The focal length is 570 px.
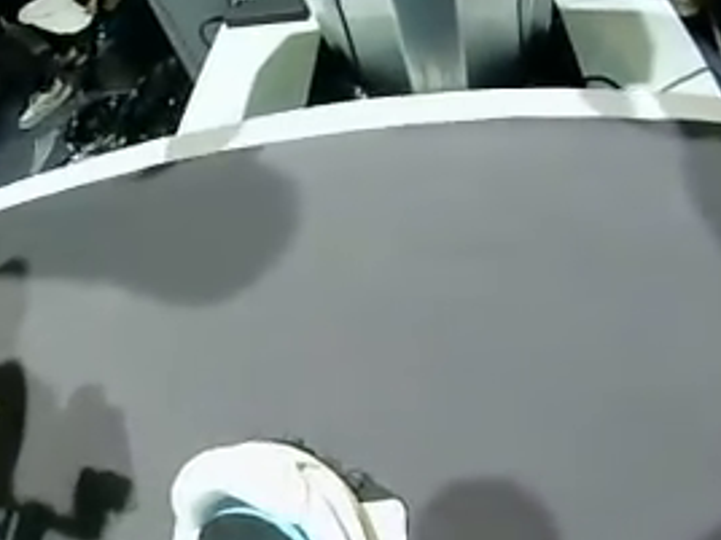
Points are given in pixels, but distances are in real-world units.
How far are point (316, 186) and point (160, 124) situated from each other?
1367 mm

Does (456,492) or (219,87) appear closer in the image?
(456,492)

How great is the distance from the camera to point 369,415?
0.995ft

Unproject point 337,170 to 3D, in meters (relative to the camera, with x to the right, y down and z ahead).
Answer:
(-0.017, -0.073, 0.414)

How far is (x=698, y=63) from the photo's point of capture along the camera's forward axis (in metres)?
0.728

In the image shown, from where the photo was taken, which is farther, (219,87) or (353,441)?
(219,87)

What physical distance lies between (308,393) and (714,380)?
23.3cm

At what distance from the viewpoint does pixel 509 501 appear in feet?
0.853

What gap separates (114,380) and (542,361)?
27.5cm

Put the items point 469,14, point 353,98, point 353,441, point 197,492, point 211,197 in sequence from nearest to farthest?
point 197,492 → point 353,441 → point 211,197 → point 469,14 → point 353,98

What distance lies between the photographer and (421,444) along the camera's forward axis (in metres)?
0.287

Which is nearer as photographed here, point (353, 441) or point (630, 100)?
point (353, 441)

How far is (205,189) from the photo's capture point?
0.438 metres

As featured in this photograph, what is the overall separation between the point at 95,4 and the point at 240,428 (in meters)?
2.024

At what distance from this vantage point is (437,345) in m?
0.318

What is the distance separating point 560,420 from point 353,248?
0.554 ft

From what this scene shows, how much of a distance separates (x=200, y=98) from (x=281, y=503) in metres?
0.851

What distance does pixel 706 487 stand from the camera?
0.238 metres

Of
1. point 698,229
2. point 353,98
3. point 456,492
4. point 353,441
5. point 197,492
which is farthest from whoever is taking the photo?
point 353,98

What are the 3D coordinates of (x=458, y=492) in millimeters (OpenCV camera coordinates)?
(50, 111, 268)

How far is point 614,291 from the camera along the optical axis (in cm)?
31.2

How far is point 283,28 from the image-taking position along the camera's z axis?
97.9 cm

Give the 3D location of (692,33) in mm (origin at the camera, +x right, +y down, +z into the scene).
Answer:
(1055, -841, 1535)
